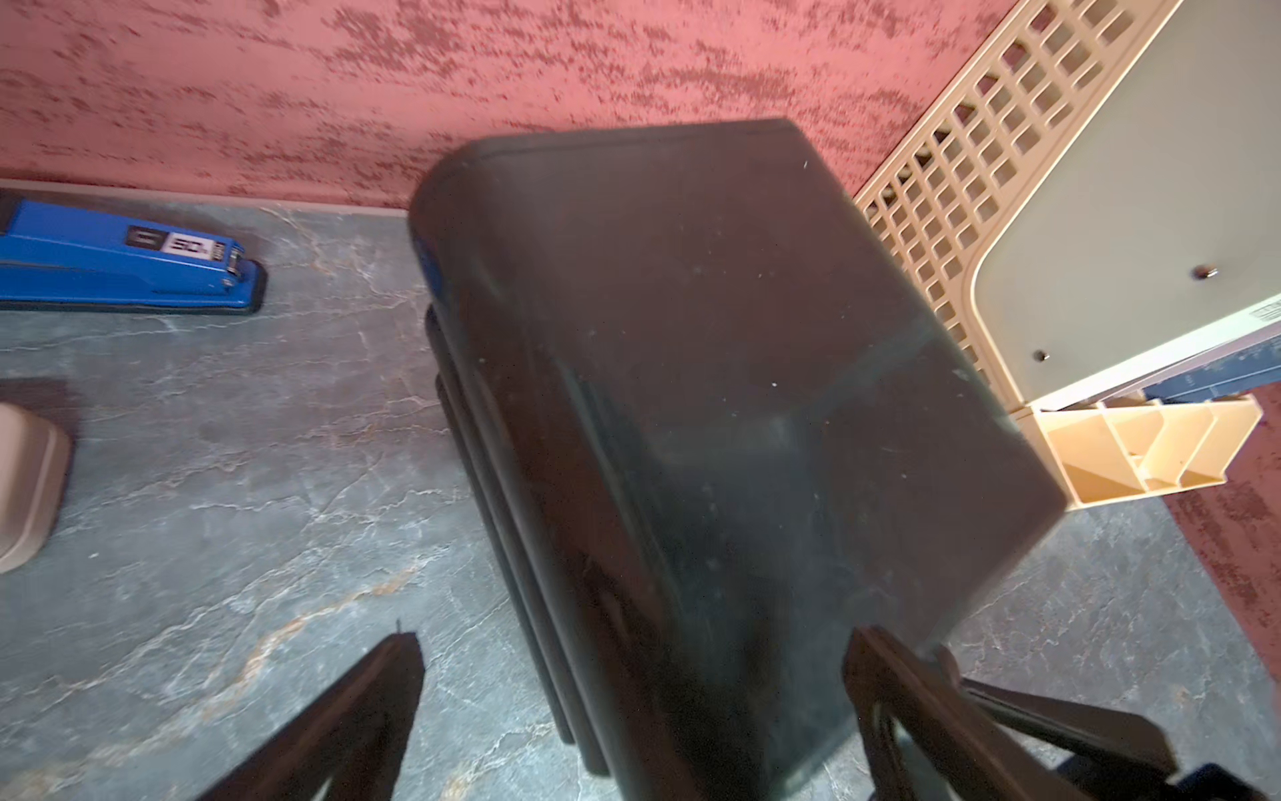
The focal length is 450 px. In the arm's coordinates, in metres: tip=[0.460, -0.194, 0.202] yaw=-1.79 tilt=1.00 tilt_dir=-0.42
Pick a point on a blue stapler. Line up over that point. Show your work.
Blue stapler: pixel (144, 262)
Where the gripper would land: (609, 652)
Error right in the picture ≈ -0.233 m
Error up in the picture ≈ 0.176 m
Picture right, in the arm's axes = (cos(yaw), sin(yaw)) = (cos(-1.79), sin(-1.79)) = (-0.217, -0.976)
Picture up, in the arm's axes = (-sin(yaw), cos(yaw)) = (0.976, -0.217)
Move = error right × picture right + error up × picture up = -0.233 × (-0.217, -0.976) + 0.176 × (0.976, -0.217) = (0.222, 0.189) m
New position = tip + move = (0.460, -0.194) + (0.222, 0.189) = (0.682, -0.005) m
Length of the move = √(0.222² + 0.189²) = 0.292 m
Lined up already (within 0.02 m)? 0.292 ≥ 0.02, so no
